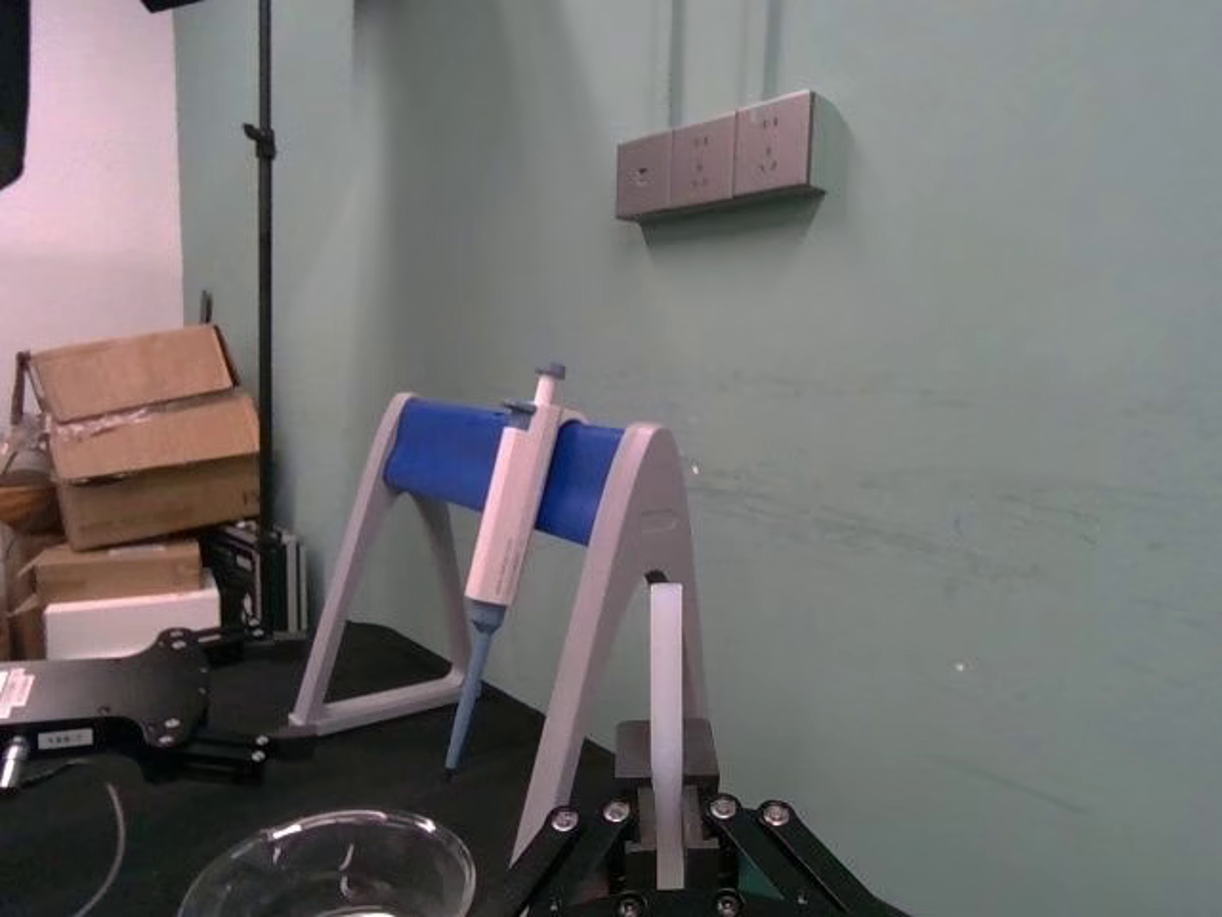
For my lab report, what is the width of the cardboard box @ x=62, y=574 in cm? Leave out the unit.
10.3

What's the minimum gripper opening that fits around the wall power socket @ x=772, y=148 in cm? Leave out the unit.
8.8

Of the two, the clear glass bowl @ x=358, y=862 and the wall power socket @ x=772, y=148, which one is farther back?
wall power socket

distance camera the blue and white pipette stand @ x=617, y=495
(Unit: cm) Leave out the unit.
39.8

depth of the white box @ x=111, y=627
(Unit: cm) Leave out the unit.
149.9

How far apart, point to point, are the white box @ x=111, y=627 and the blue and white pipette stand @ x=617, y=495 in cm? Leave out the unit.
153.1

